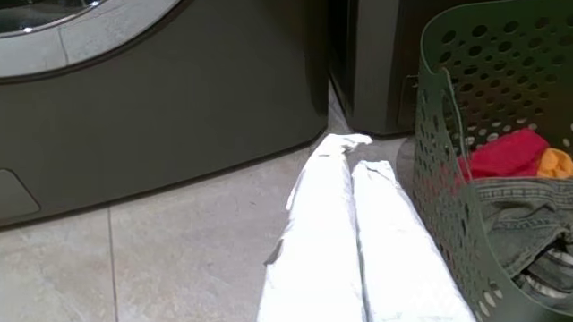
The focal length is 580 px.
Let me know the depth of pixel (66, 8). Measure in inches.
about 24.8 in

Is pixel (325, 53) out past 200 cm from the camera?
no

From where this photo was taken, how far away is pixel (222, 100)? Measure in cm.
about 79.8 cm

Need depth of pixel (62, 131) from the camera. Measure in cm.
about 75.3 cm

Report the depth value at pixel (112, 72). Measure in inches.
about 27.7 in

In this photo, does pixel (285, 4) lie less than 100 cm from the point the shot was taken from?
yes

